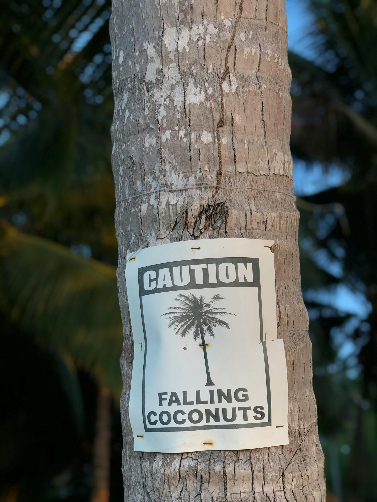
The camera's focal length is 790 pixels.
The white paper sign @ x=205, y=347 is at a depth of 110cm.
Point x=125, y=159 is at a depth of 119cm.
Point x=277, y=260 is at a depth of 115cm.
